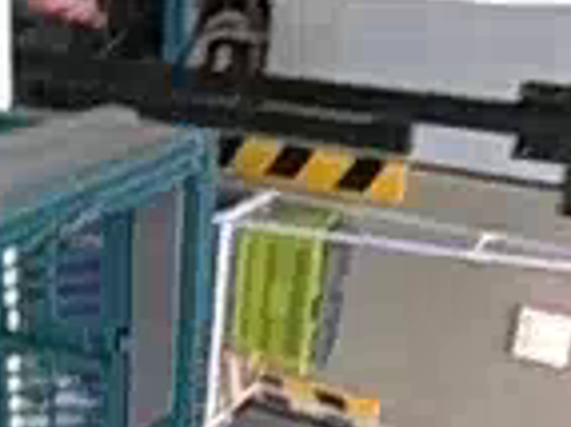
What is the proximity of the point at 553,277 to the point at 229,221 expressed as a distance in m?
0.766

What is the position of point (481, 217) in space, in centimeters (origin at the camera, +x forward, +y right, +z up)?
(212.8, 45.7, -1.0)

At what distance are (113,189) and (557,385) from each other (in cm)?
197.8

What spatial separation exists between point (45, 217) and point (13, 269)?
0.200m

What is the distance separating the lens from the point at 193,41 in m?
1.983

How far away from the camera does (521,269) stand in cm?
211.5

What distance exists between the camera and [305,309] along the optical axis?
1.991 metres

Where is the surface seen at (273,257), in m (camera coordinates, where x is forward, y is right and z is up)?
(2.000, -0.034, -0.101)

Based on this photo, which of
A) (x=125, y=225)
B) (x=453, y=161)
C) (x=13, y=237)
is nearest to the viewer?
(x=13, y=237)

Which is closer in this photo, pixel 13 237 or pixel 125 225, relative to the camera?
pixel 13 237

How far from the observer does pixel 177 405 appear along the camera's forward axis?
465mm

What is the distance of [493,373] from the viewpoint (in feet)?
7.190

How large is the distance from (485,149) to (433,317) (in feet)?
1.439

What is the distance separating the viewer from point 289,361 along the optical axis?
2035 millimetres

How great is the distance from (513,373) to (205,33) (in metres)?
1.106

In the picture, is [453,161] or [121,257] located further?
[453,161]

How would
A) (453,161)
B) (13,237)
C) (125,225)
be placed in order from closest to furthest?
(13,237) < (125,225) < (453,161)

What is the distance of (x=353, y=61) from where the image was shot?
2.140 metres

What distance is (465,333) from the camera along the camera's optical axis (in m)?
2.196

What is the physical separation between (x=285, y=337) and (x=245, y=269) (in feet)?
0.600

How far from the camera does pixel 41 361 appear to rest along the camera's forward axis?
498 millimetres

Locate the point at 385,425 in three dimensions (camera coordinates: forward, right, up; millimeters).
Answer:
(2336, 257, -563)
